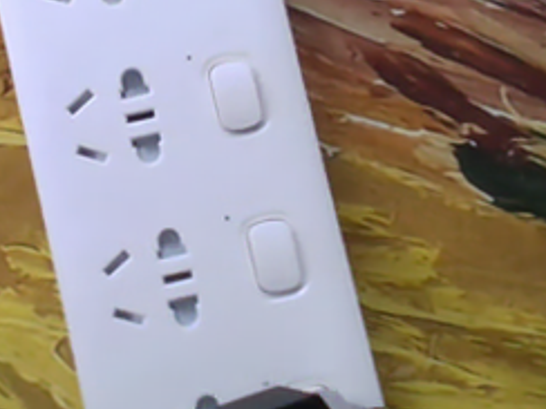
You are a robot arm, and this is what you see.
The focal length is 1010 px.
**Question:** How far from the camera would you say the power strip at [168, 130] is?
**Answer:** 249 mm.

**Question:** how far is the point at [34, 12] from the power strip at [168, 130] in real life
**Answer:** 45 mm.

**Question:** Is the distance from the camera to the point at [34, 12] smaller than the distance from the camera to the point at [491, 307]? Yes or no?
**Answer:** Yes.

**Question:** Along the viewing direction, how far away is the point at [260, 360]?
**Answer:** 253 mm.

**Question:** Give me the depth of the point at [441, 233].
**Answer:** 291 mm.

